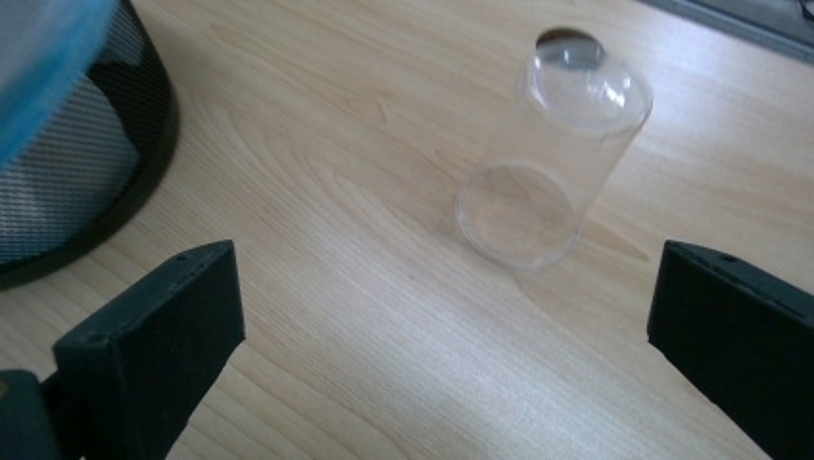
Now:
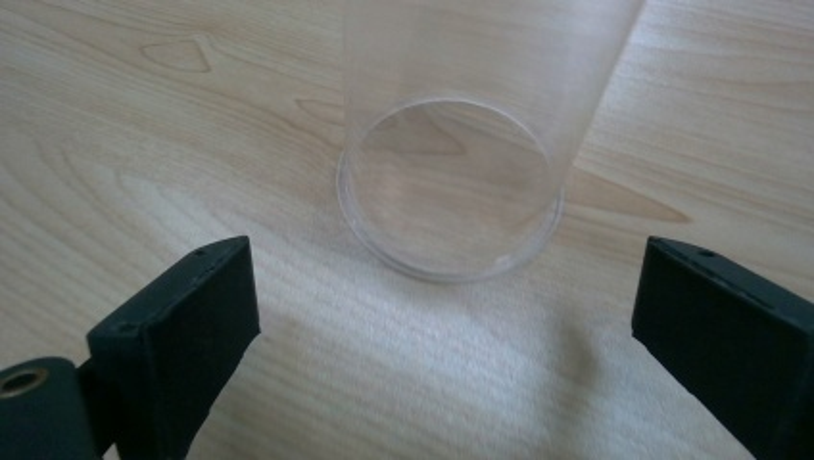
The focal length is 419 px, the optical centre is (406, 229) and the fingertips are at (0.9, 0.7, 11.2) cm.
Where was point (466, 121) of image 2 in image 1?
[531, 180]
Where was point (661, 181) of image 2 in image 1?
[637, 234]
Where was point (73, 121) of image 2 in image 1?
[310, 139]
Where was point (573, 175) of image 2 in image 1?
[585, 221]
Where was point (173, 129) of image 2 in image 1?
[365, 154]
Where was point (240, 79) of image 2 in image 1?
[404, 130]
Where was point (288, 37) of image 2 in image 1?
[432, 108]
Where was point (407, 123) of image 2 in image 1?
[498, 175]
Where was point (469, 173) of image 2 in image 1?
[528, 210]
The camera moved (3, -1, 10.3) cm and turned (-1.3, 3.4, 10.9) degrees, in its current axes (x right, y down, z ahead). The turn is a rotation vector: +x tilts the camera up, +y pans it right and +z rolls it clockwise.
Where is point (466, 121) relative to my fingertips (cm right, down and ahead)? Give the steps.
In image 1: (531, 180)
Lens distortion: small
Corrected for the turn = (531, 180) rotated by (1.3, -3.4, -10.9) degrees = (493, 151)
Shift in y = 151 − 121 = 30 px
Pixels from centre = 151 − 229 = -78 px
Depth = (focal length × move down − pixels from centre × move ahead) / shift = (419 × (-1) − (-78) × 10.3) / 30 = (-419 − (-803.4)) / 30 = 384.4 / 30 = 12.8 cm
Right of the camera = (x − centre x) × depth / focal length = (466 − 406) × 12.8 / 419 = 1.8 cm
Down from the camera = (y − centre y) × depth / focal length = (121 − 229) × 12.8 / 419 = -3.3 cm
From the fingertips = (right, down, depth) − fingertips = (1.8, -3.3, 12.8) − (0.9, 0.7, 11.2) = (0.9, -4.0, 1.6) cm
Would the fingertips close on that exact spot? no
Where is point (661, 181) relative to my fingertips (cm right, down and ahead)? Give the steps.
In image 1: (637, 234)
Lens distortion: small
Corrected for the turn = (637, 234) rotated by (1.3, -3.4, -10.9) degrees = (602, 184)
Shift in x = 602 − 661 = -59 px
Pixels from centre = 602 − 406 = 196 px
Depth = (focal length × move right − pixels from centre × move ahead) / shift = (419 × 3 − 196 × 10.3) / (-59) = (1257 − 2018.8) / (-59) = -761.8 / (-59) = 12.9 cm
Right of the camera = (x − centre x) × depth / focal length = (661 − 406) × 12.9 / 419 = 7.9 cm
Down from the camera = (y − centre y) × depth / focal length = (181 − 229) × 12.9 / 419 = -1.5 cm
From the fingertips = (right, down, depth) − fingertips = (7.9, -1.5, 12.9) − (0.9, 0.7, 11.2) = (7.0, -2.2, 1.7) cm
Would the fingertips close on that exact spot? no
